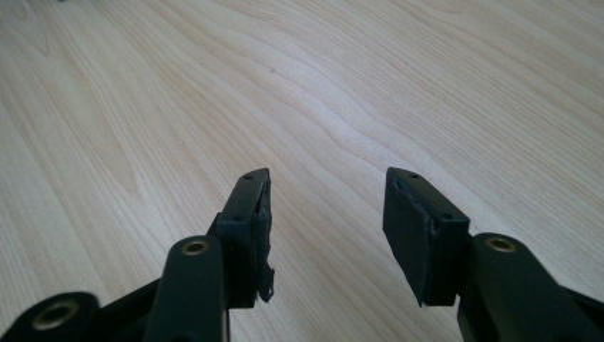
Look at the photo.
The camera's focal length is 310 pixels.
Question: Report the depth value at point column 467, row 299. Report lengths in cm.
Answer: 6.6

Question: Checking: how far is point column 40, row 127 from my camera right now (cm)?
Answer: 20.1

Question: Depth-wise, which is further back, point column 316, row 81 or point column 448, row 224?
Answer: point column 316, row 81

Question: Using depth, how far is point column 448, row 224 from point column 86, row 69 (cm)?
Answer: 25.0

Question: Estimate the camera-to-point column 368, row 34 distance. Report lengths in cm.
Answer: 20.7

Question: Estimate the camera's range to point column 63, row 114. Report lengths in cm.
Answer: 20.3

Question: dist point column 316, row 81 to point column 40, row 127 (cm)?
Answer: 18.3

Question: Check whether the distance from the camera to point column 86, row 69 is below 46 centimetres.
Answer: Yes.

